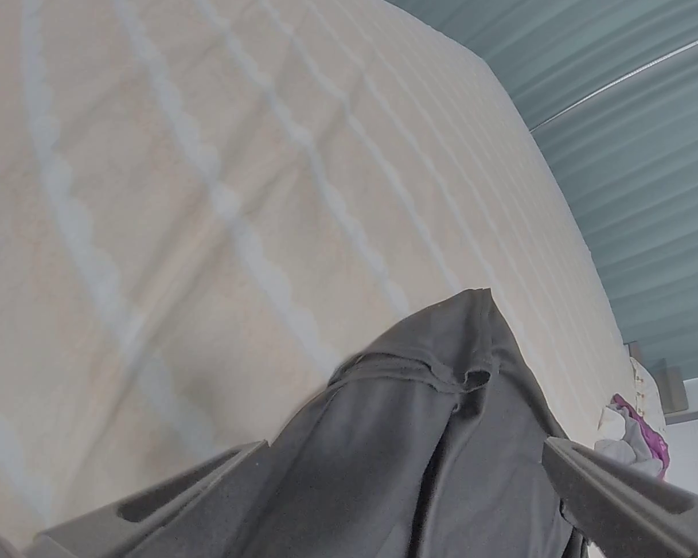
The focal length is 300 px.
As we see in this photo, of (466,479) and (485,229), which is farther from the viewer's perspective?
(485,229)

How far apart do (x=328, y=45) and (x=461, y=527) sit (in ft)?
1.546

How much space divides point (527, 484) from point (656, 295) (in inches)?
61.99

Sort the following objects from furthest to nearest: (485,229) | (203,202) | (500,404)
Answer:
(485,229)
(500,404)
(203,202)

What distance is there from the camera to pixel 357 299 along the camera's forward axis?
19.3 cm

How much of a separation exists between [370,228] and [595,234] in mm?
1505

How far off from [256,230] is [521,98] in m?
1.530

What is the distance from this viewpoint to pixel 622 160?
937mm

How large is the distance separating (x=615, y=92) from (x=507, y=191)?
114.8 centimetres

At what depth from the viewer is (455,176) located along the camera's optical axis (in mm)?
346

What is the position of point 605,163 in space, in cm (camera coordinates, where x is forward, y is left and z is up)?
(99.3, -113.2, 56.4)

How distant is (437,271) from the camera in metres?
0.253

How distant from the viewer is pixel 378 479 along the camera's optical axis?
0.139 meters

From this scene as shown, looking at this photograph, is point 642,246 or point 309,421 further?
point 642,246

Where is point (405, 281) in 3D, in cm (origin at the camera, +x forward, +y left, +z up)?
(22.6, -4.3, -0.2)

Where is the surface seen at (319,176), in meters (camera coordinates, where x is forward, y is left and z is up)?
(0.210, 0.022, 0.072)

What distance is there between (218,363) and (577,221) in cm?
160.4

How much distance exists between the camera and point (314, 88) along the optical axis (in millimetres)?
242

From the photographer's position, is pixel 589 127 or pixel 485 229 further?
pixel 589 127

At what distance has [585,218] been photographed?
3.770 feet

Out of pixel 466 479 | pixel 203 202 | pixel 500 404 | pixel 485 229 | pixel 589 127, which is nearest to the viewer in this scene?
pixel 203 202

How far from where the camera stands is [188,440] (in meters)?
0.114

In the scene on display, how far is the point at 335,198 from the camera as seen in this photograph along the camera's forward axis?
21.2 centimetres
